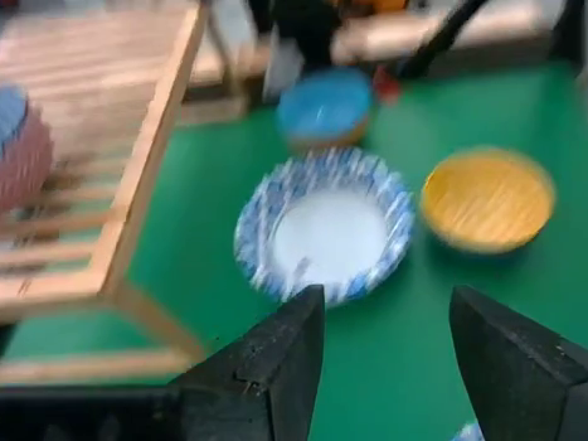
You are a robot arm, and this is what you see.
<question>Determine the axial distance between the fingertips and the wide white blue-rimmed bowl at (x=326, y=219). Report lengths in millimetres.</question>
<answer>That'd be 348 mm.</answer>
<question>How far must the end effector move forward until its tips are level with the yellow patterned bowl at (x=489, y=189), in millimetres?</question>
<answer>I'd say 333 mm.</answer>
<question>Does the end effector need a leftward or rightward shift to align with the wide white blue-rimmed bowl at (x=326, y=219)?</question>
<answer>Left, that's it.</answer>
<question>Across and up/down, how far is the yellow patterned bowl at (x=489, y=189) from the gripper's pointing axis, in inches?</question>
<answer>Move the gripper 5 in right and 2 in down.</answer>
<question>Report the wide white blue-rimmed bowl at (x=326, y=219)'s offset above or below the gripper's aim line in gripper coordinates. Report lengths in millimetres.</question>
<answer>It's 93 mm down.</answer>
